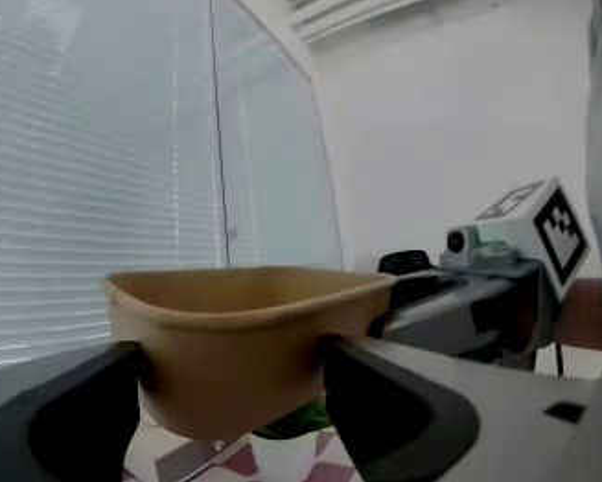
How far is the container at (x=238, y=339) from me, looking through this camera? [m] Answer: 0.077
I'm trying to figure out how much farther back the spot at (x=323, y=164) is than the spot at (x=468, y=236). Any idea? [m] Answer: 1.410
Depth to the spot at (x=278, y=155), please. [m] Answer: 1.139
